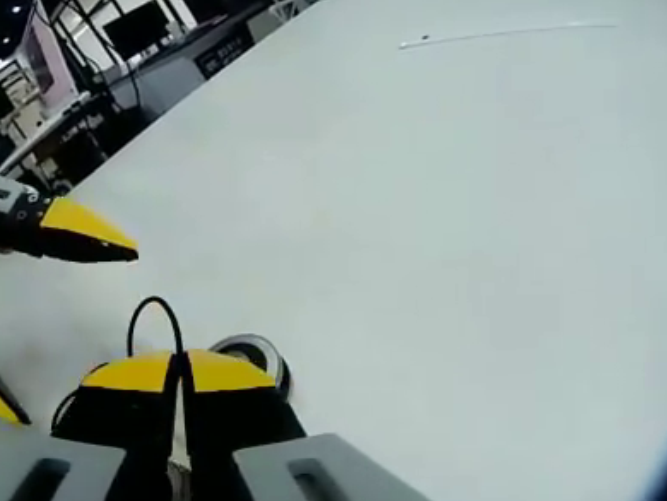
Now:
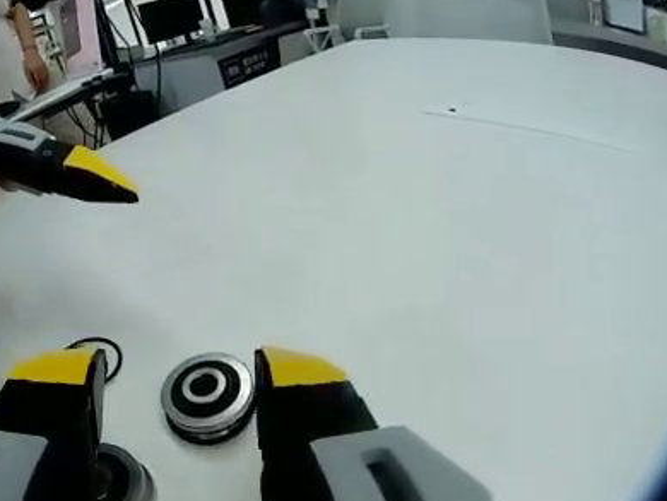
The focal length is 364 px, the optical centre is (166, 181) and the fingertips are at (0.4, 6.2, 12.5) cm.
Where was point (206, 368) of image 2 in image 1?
[230, 352]
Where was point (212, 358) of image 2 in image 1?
[238, 339]
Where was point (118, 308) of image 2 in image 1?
[143, 319]
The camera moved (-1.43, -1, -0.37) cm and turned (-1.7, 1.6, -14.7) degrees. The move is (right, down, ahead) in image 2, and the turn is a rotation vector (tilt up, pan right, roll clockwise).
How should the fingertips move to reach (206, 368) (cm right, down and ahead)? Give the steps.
Match in image 1: (230, 352)
Lens distortion: too large to triangulate
Depth ≈ 15.0 cm
Right of the camera ≈ 1.8 cm
Down from the camera ≈ 8.5 cm
Offset = (right, down, depth) - fingertips = (1.8, 8.5, 15.0) - (0.4, 6.2, 12.5) = (1.4, 2.3, 2.5) cm
If I closed now, would that point be between the fingertips? no
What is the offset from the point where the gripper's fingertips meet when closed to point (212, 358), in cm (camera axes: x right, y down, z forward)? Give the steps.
Match in image 1: (238, 339)
Lens distortion: too large to triangulate
Depth ≈ 15.4 cm
Right of the camera ≈ 2.1 cm
Down from the camera ≈ 8.2 cm
Offset = (right, down, depth) - fingertips = (2.1, 8.2, 15.4) - (0.4, 6.2, 12.5) = (1.7, 2.0, 2.9) cm
If I closed now, would that point be between the fingertips? no
